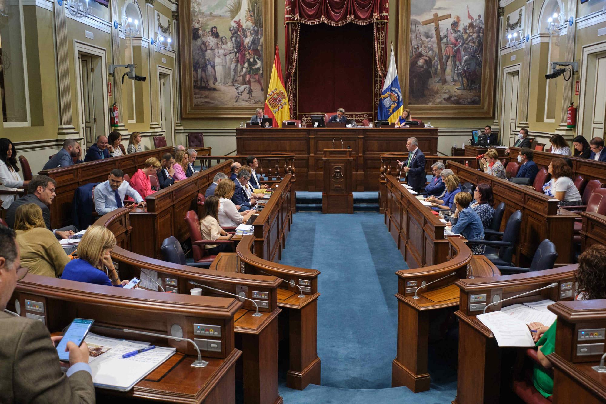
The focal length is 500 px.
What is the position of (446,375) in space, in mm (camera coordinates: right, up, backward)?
(1043, -1263, -3650)

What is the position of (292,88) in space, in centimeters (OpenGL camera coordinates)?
(-29, 320, -1416)

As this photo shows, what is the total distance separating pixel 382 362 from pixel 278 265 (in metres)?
1.26

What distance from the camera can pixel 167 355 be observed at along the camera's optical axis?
2049 millimetres

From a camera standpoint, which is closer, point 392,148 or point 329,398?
point 329,398

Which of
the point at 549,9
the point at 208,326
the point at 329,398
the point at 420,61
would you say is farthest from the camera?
the point at 420,61

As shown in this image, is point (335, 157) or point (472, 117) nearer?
point (335, 157)

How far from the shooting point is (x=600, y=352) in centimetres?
201

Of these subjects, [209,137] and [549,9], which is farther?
[209,137]

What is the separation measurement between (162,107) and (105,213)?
29.9ft

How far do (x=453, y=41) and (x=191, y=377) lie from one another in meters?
14.2

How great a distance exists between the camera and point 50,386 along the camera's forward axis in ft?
4.81

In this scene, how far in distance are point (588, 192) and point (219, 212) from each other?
4.99 meters

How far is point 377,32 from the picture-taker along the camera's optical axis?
13688 millimetres

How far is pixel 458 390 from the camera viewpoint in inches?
116

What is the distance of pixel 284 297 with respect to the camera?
3389 millimetres

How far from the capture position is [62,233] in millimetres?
4516

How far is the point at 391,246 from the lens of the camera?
24.0ft

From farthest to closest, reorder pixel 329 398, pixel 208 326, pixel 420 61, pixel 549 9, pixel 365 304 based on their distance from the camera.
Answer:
1. pixel 420 61
2. pixel 549 9
3. pixel 365 304
4. pixel 329 398
5. pixel 208 326

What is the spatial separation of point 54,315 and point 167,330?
56 centimetres

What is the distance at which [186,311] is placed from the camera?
2031mm

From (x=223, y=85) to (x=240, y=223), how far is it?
382 inches

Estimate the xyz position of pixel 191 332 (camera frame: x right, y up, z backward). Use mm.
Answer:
(-464, -542, -2082)
